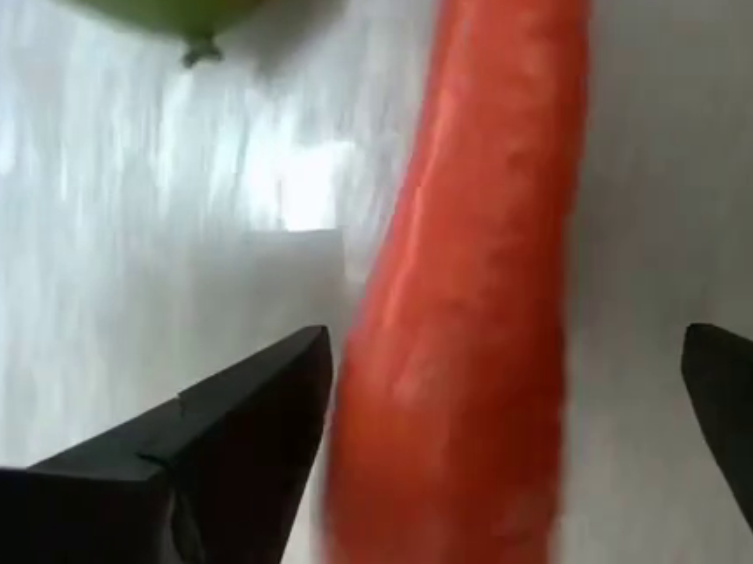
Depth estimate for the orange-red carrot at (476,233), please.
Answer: around 103 millimeters
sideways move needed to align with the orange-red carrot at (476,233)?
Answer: left 6 millimeters
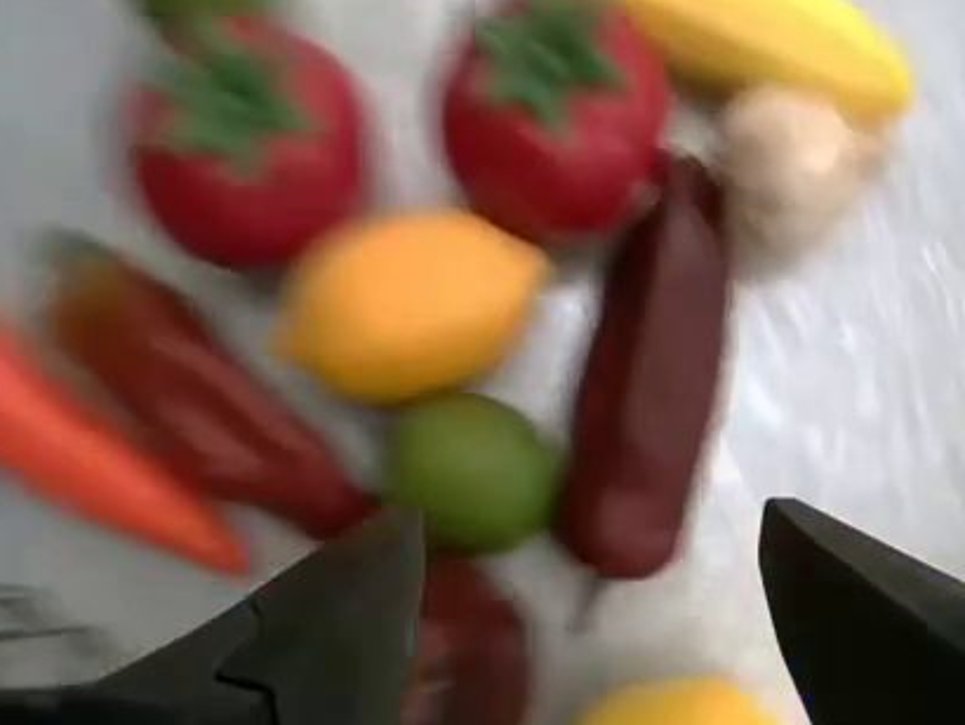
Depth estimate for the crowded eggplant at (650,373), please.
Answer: around 214 millimeters
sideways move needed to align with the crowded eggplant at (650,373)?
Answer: right 25 millimeters
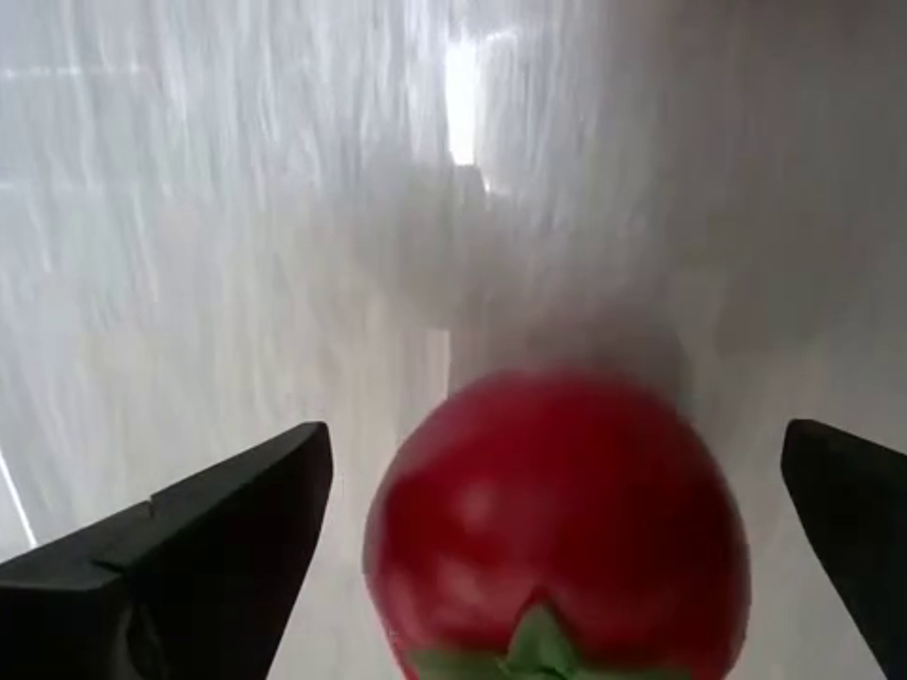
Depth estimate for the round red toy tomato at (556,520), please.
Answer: around 91 millimeters
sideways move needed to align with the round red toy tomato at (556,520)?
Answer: left 2 millimeters
